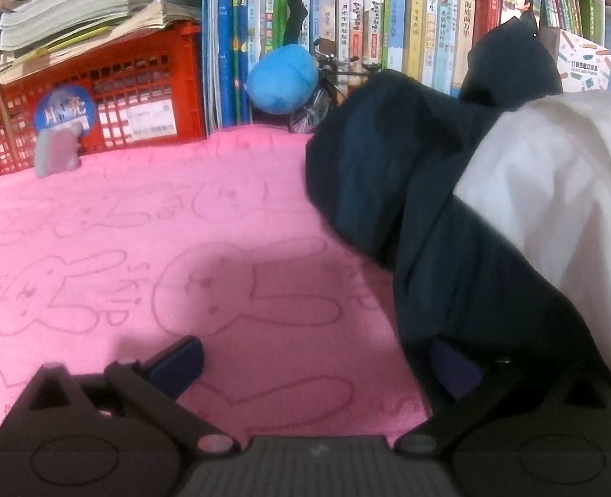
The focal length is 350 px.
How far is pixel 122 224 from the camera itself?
0.234 metres

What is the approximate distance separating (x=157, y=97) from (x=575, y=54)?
54.7 centimetres

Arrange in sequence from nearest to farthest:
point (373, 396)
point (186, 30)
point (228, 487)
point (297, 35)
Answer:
point (228, 487) < point (373, 396) < point (186, 30) < point (297, 35)

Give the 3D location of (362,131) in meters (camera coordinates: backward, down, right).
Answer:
(-0.197, -0.070, 0.033)

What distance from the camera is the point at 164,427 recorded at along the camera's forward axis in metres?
0.064

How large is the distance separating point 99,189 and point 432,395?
1.034 feet

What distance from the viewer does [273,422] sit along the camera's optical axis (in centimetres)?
12.3

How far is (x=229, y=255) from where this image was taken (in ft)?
0.672

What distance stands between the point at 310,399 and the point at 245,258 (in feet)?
0.318

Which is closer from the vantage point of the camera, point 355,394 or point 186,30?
point 355,394

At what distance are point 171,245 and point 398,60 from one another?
35.4cm

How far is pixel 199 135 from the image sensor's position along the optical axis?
0.354 metres

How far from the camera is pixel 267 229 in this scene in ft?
0.740

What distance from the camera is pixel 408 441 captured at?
0.191 feet

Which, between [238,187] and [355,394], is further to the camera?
[238,187]

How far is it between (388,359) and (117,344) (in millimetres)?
132

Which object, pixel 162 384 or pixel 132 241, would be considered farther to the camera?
pixel 132 241

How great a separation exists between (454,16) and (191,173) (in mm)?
364

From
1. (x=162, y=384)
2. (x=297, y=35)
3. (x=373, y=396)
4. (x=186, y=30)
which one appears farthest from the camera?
(x=297, y=35)

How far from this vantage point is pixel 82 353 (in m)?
0.145

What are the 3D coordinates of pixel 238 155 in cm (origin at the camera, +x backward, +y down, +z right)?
(-31.8, -8.9, -6.4)

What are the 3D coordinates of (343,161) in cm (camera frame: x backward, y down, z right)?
(-20.3, -5.2, 2.2)

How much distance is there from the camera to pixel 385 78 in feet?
0.683
